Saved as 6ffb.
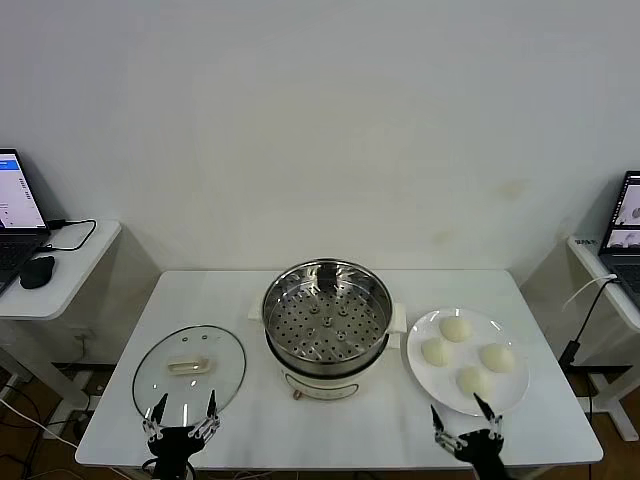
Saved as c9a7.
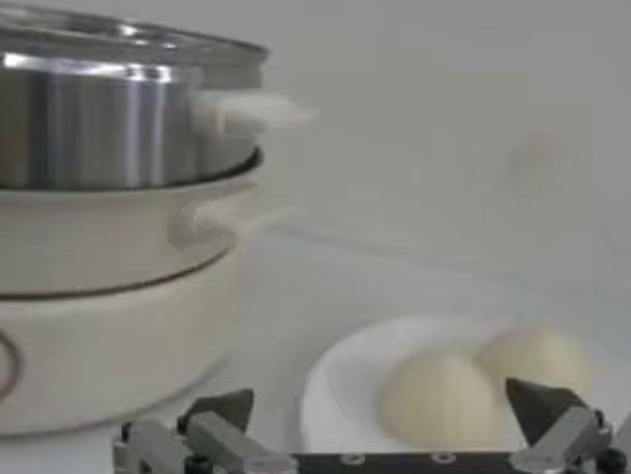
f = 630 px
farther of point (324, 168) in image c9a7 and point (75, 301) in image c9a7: point (324, 168) in image c9a7
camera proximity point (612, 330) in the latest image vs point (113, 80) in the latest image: point (113, 80) in the latest image
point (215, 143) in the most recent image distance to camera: 33cm
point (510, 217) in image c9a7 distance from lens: 67cm
